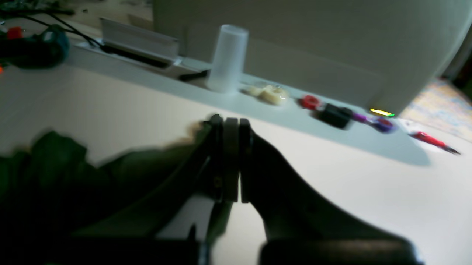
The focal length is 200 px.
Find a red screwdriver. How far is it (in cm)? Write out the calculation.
Location: (420, 135)
Endpoints: (414, 133), (456, 150)
Span in pixels = sqrt((456 - 414)**2 + (150 - 133)**2) = 45 px
Real span ~ 11.3 cm
Distance from the camera = focal length * real span / span in pixels = 200 * 11.3 / 45 = 50.2 cm
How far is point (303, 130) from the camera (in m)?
0.40
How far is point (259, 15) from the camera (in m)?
0.49
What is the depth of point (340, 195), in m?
0.30
